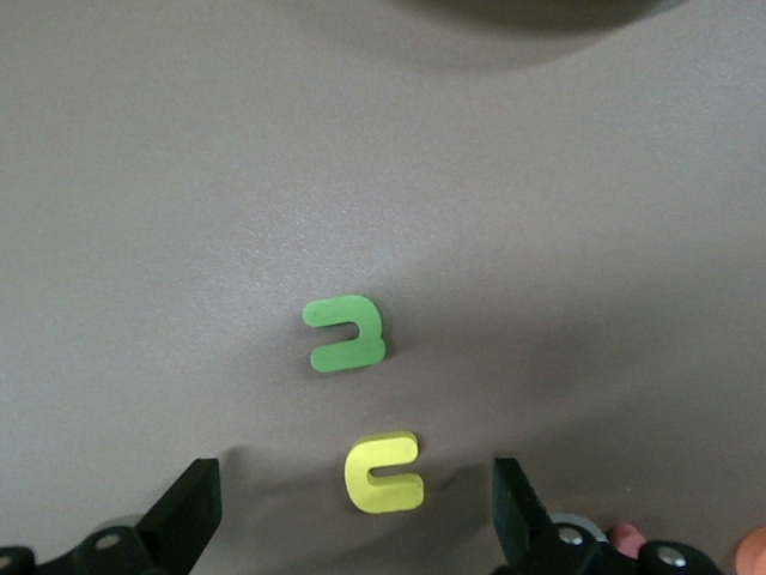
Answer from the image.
Query: In this picture, how far from the camera is the green arch-shaped letter near column 360, row 352?
Result: Approximately 14.9 centimetres.
Query: Current distance from fingertips to the yellow arch-shaped letter near column 374, row 494?
Result: approx 1.8 centimetres
Query: You're looking through the wrist camera. How would you move to aim straight at the green arch-shaped letter near column 360, row 352?
Result: Translate 0.2 centimetres to the right and 4.4 centimetres up.
